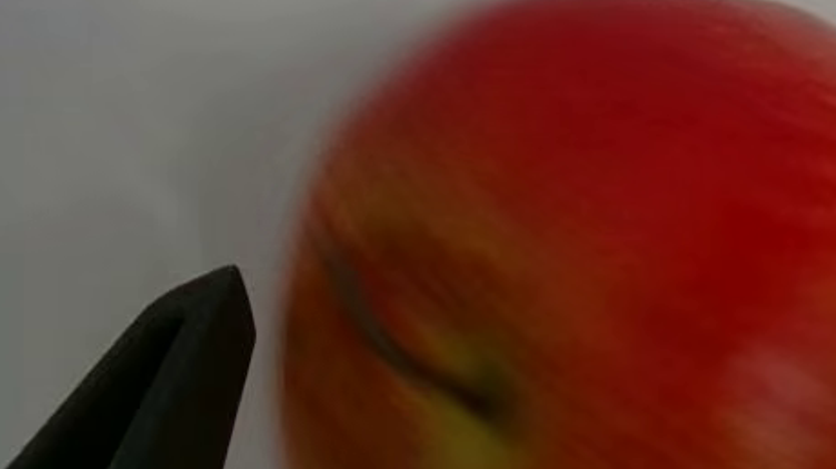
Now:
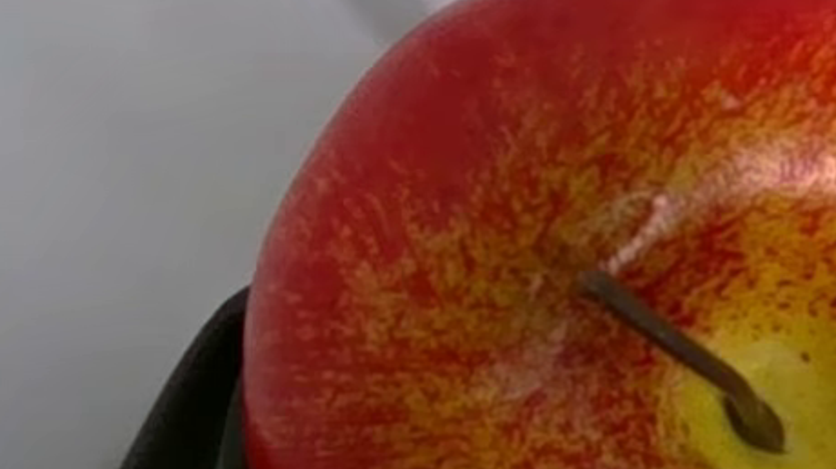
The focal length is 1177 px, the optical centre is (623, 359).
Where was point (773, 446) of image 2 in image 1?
moved
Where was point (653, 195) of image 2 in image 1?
moved
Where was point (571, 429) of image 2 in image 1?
moved
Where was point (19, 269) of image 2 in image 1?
out of view
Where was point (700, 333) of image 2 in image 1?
moved
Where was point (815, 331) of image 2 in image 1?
moved
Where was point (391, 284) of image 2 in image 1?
moved
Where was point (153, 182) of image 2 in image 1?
out of view
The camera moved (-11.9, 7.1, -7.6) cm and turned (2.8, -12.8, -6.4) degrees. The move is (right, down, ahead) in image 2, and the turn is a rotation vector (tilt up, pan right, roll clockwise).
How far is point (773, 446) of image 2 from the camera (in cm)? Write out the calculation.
In image 1: it moved, so can't triangulate
Estimated depth ≈ 8.0 cm
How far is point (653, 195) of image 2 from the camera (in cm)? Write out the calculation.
In image 1: it moved, so can't triangulate
Estimated depth ≈ 8.2 cm
